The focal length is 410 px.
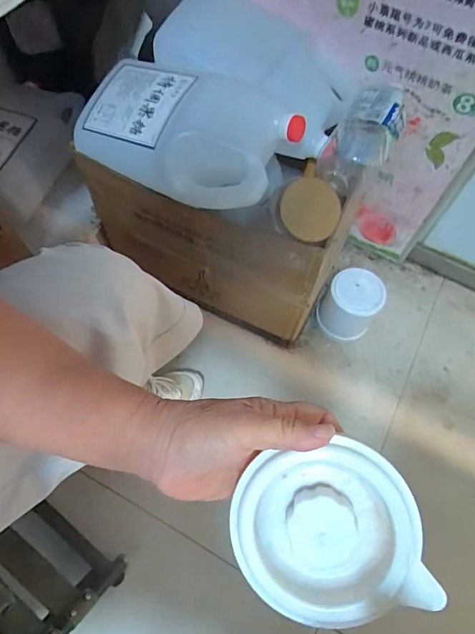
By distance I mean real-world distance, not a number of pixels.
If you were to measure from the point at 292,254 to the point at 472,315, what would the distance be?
1.955 feet

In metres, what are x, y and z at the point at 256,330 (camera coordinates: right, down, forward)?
(0.042, 0.029, 0.920)

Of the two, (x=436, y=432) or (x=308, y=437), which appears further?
(x=436, y=432)

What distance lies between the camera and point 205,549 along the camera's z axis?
2.295ft

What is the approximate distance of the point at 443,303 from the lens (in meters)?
0.98

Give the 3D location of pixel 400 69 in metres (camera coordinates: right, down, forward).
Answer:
(0.278, -0.423, 0.707)

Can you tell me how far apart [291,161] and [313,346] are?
1.284 ft

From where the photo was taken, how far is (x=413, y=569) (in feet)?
0.81

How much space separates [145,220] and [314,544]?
610mm

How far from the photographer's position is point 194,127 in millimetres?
574

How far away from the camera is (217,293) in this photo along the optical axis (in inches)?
32.65

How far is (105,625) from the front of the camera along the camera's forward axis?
2.225 feet

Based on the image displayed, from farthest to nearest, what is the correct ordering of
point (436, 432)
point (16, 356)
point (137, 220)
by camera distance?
point (436, 432), point (137, 220), point (16, 356)

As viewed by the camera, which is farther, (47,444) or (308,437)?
(47,444)

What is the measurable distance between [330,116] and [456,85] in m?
0.21

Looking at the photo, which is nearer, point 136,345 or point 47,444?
point 47,444

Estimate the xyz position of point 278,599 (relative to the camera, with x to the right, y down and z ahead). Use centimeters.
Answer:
(2.5, 17.4, 25.5)

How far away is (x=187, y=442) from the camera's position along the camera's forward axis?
0.831ft

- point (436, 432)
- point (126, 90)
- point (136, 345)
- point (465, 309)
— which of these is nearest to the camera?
point (136, 345)

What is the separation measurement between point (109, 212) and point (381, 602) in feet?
2.35

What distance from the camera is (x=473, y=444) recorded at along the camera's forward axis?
84.3 cm

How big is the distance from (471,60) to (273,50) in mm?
302

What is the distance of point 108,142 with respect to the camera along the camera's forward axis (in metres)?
0.63
